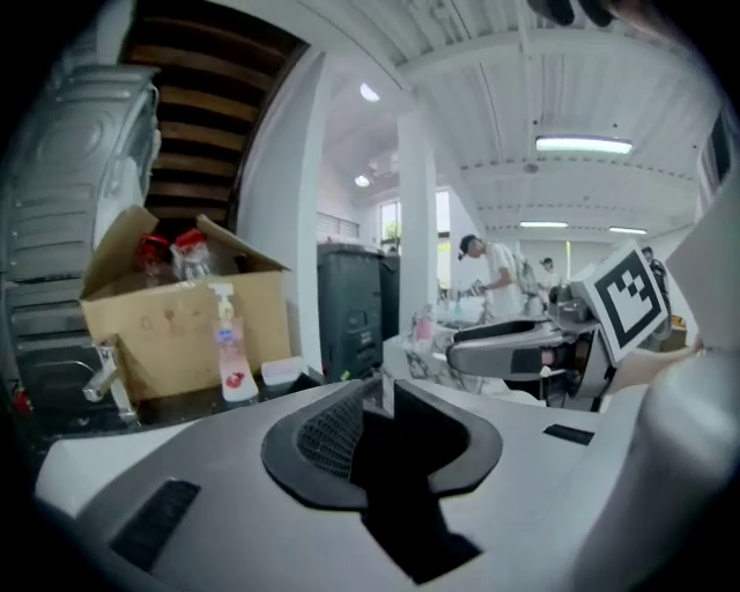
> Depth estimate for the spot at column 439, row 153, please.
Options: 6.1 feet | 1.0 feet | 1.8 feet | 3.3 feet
6.1 feet
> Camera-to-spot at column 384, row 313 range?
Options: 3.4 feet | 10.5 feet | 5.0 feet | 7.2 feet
5.0 feet
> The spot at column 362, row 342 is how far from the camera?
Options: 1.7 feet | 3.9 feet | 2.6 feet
3.9 feet
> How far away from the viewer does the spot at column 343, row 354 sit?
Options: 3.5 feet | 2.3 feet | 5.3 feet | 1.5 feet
3.5 feet
